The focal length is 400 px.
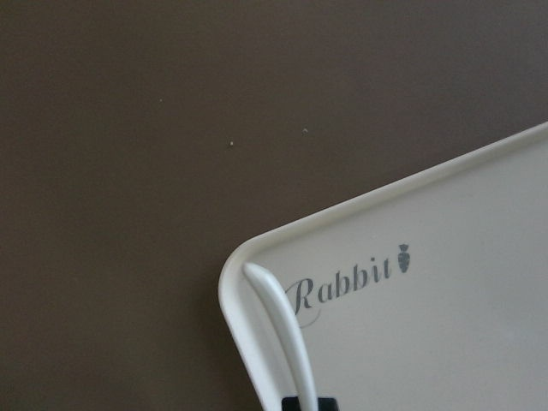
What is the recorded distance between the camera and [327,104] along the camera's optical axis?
24.2 centimetres

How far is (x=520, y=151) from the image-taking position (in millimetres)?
233

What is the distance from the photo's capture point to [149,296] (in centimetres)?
25.1

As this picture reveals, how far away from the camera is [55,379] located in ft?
0.842

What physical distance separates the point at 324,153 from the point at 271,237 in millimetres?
61

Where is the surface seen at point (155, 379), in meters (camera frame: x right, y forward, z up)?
(-0.076, 0.252, -0.112)

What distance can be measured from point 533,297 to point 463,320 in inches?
1.67

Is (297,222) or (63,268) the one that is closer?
(297,222)

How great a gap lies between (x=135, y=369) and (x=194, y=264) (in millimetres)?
78

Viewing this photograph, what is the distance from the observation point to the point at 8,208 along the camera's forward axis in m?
0.257

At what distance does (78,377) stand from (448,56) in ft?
1.005

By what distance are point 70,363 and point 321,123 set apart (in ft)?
0.728

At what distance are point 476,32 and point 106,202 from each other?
250 mm

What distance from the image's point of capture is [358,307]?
9.44 inches

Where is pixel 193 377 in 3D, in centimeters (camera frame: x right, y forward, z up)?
(-5.2, 25.0, -10.9)

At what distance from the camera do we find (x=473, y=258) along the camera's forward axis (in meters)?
0.235

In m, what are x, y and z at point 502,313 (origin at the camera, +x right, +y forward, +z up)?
(0.134, 0.234, -0.065)

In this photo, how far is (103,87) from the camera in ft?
0.827

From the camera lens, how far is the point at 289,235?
238mm
